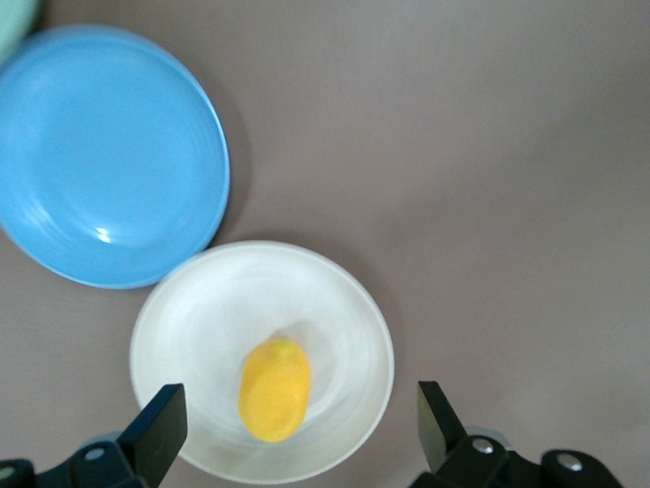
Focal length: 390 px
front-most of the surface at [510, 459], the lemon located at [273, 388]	The surface at [510, 459]
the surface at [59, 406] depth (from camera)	37.2 cm
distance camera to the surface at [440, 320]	35.3 cm
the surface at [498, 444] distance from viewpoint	10.3 cm
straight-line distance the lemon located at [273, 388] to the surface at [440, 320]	15.8 cm
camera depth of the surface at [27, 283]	34.8 cm
